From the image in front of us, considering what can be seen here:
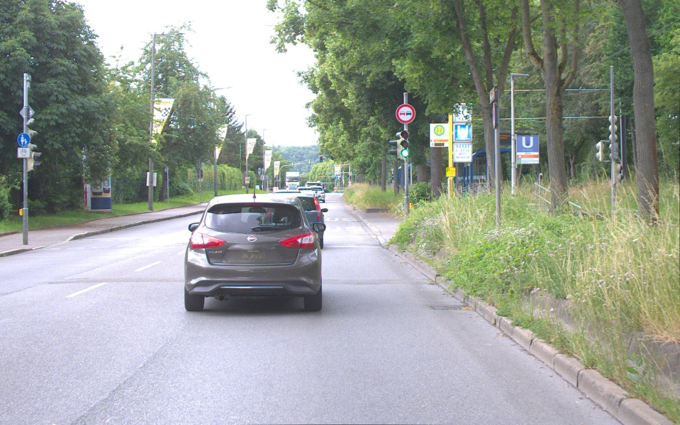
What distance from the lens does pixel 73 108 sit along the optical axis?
46.4 meters

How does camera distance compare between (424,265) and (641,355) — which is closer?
(641,355)

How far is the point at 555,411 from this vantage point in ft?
28.0

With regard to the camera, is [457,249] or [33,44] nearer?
[457,249]

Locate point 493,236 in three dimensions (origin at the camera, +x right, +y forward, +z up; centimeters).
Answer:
(239, 1865, -43)

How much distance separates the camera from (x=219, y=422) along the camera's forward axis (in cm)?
815

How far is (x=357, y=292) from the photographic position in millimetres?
18971

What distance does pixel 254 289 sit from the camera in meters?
14.7

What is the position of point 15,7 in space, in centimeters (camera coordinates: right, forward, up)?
(-1251, 4705, 774)

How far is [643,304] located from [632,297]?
171 mm

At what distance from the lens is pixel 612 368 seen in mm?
8900

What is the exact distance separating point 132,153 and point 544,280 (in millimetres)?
56554

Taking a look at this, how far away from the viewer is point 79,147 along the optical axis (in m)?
48.4

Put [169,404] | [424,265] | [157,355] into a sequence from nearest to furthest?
[169,404]
[157,355]
[424,265]

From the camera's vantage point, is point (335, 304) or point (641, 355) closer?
point (641, 355)

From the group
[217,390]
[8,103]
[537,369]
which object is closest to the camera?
[217,390]

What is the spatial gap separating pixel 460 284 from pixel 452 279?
2.94ft

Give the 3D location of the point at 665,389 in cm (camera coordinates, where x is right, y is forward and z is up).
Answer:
(208, 768, -114)

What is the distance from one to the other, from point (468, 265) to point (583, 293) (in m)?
7.41

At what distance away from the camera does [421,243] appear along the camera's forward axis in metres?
30.6

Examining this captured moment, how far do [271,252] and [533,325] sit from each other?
353cm

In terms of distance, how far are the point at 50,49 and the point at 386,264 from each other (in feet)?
104

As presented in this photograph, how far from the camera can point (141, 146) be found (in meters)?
67.2
